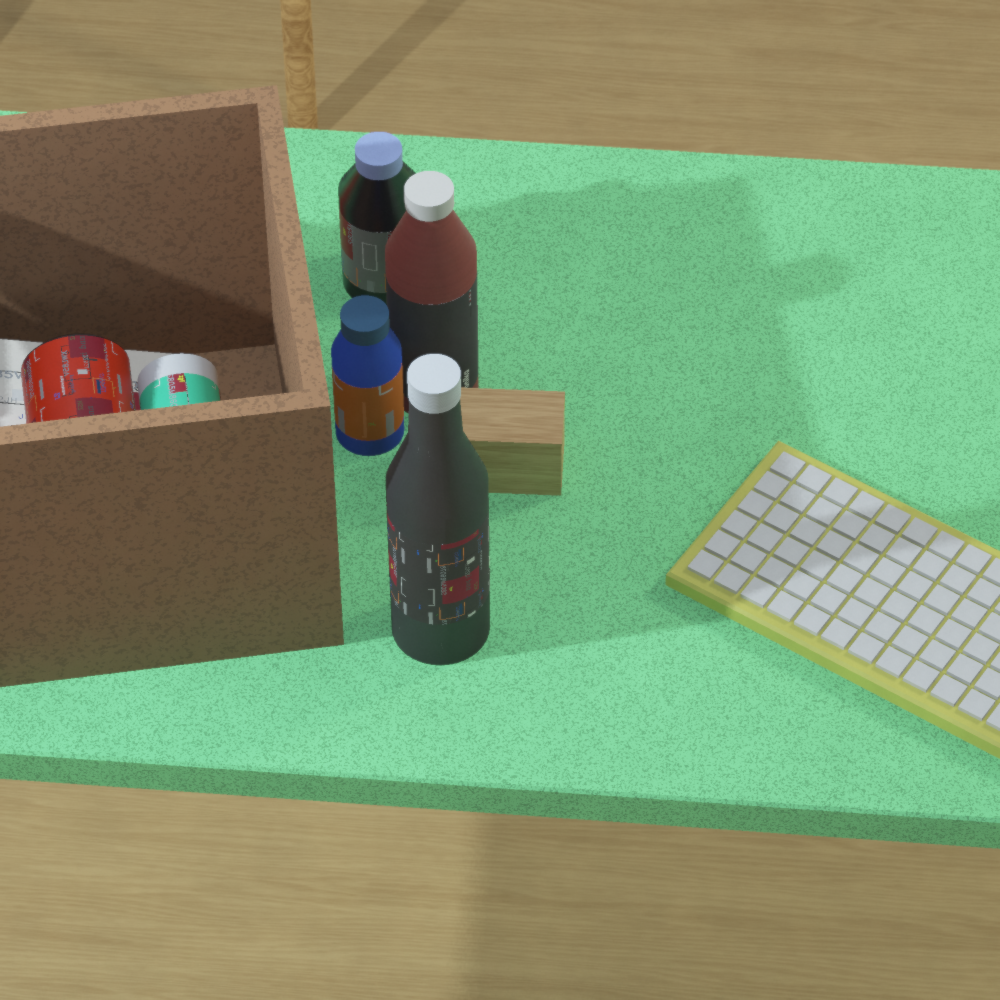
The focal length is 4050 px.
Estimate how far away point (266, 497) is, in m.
2.335
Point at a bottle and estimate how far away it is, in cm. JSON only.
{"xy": [367, 379], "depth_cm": 249.2}
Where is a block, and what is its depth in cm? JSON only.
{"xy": [517, 437], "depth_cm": 249.1}
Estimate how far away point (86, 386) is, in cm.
240.9
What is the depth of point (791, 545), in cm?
247.7
